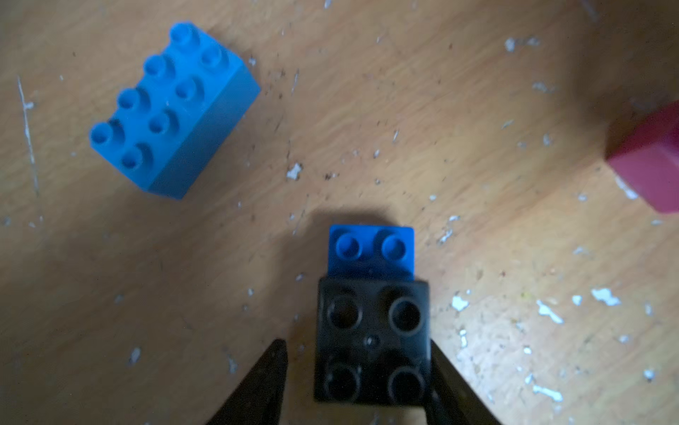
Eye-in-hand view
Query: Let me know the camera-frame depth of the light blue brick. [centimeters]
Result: 9.1
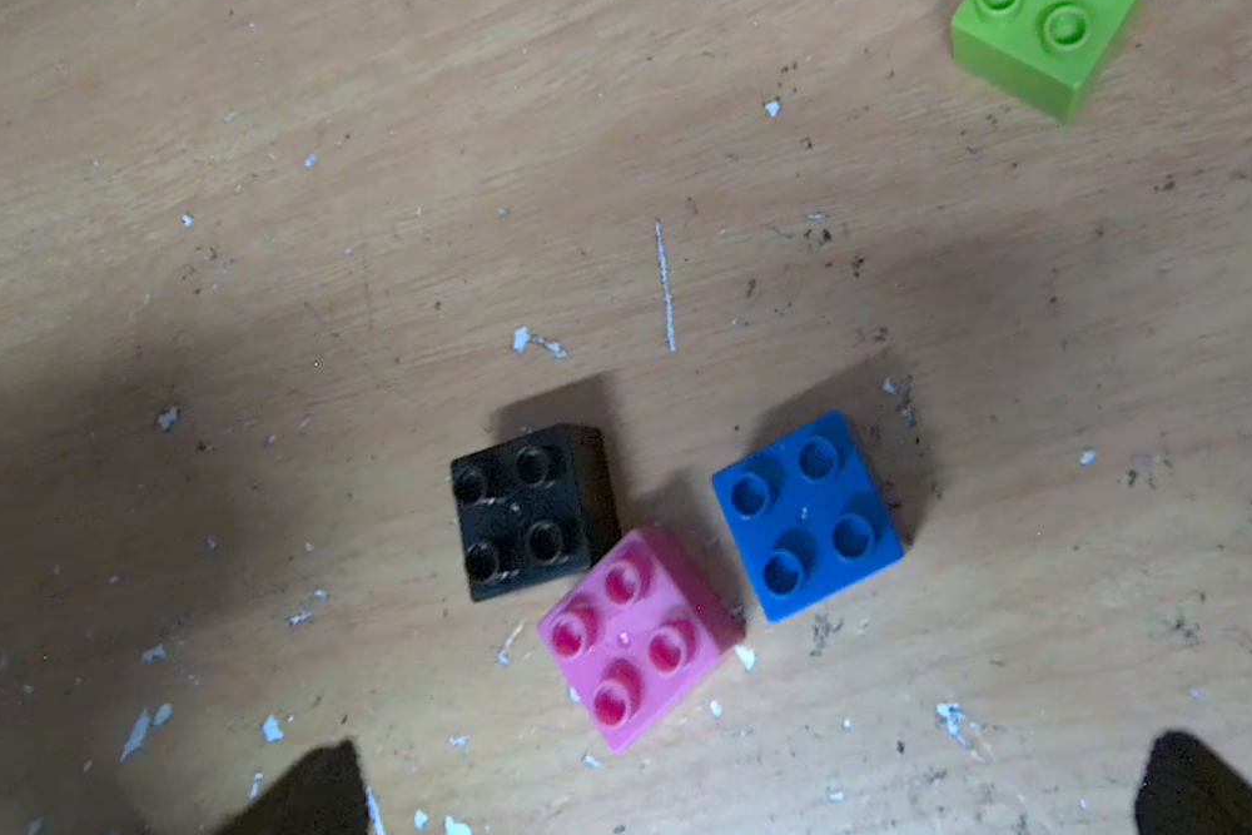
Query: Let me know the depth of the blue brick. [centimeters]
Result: 17.6
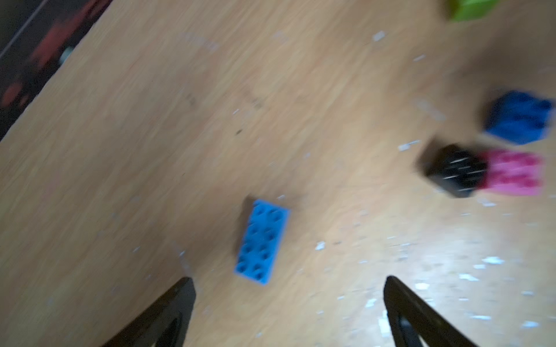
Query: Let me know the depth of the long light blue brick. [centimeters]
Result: 16.7
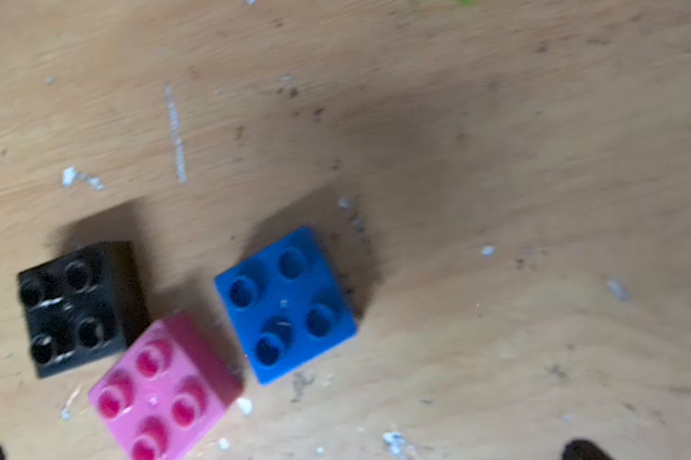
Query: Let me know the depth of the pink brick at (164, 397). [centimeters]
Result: 16.4
